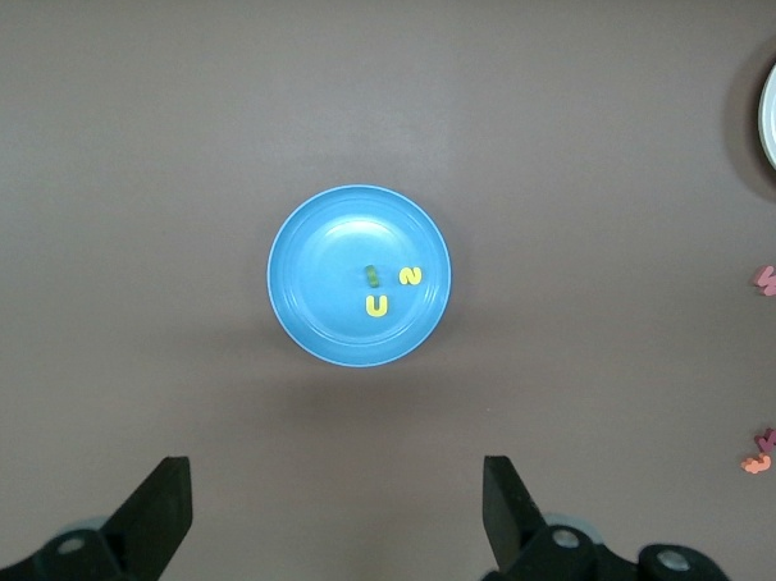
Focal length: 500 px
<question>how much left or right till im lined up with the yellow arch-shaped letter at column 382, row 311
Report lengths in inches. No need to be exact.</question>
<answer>right 1</answer>
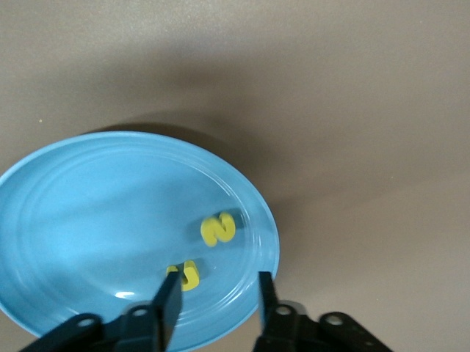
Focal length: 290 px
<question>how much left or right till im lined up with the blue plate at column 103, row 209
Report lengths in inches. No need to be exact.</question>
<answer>left 3</answer>
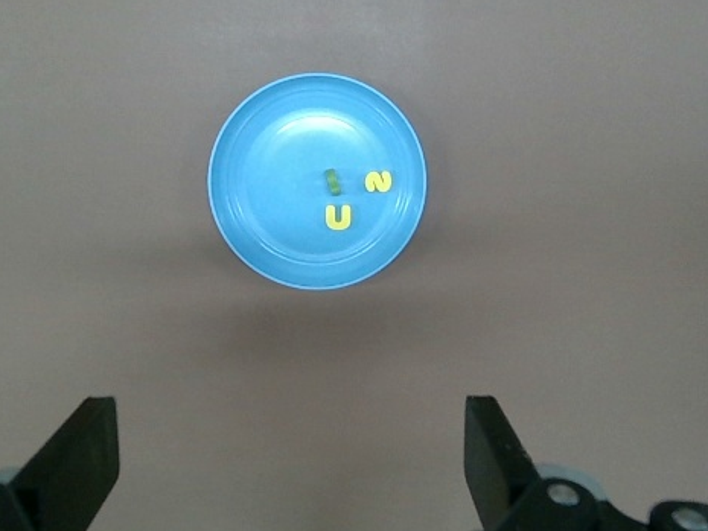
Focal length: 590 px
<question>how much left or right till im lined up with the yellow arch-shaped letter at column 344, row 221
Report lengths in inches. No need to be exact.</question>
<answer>right 1</answer>
